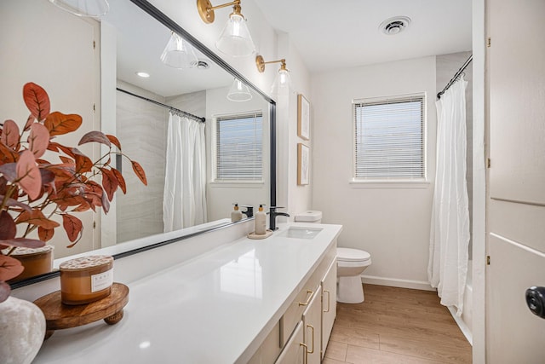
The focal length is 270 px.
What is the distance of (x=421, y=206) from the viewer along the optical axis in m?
2.89

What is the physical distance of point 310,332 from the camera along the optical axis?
133 centimetres

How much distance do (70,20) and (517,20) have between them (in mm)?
1556

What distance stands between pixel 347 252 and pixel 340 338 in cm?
83

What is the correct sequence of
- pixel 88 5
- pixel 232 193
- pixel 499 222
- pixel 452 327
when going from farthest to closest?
pixel 452 327 > pixel 232 193 > pixel 499 222 > pixel 88 5

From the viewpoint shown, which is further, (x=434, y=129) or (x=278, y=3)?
(x=434, y=129)

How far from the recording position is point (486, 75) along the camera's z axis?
138 centimetres

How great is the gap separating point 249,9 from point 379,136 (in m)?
1.94

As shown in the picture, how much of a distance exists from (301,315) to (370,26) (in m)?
2.36

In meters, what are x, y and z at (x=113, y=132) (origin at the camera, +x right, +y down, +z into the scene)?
(-0.57, -0.18, 0.95)

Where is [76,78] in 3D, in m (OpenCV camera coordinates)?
(-0.61, -0.32, 0.82)

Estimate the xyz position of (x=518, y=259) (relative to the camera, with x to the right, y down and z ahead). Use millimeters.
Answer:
(942, 297, 1021)

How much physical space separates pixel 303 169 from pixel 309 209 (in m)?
0.67

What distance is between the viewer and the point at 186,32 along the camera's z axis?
125cm

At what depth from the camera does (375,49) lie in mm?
2717

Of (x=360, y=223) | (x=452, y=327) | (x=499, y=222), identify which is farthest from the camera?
(x=360, y=223)

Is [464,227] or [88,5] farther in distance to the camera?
[464,227]

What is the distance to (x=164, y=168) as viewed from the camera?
1.19 m

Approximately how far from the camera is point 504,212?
117 cm

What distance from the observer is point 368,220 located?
3.07m

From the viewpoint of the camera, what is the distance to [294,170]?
2.57 metres

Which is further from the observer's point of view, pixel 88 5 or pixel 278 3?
pixel 278 3

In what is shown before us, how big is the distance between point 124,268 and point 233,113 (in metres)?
1.13
